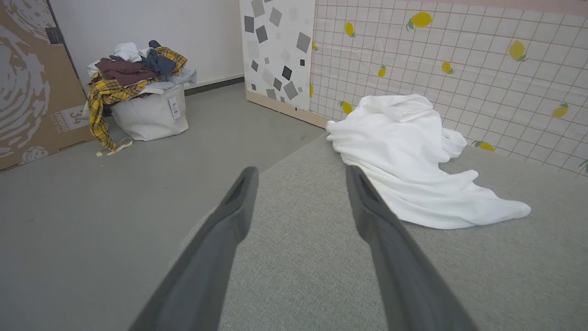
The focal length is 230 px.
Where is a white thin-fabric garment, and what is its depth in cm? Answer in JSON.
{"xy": [391, 139], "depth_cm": 34.1}
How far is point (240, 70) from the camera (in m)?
2.01
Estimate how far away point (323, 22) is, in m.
1.05
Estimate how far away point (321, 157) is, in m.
0.42
